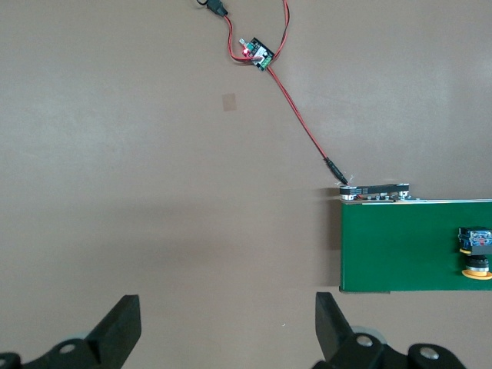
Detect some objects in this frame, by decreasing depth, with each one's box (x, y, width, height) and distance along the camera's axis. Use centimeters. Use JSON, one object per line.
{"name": "black power connector", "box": [324, 156, 24, 29], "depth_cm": 53.9}
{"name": "small green circuit board", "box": [240, 38, 34, 33], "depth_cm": 51.7}
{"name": "green box", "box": [341, 200, 151, 92], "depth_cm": 48.0}

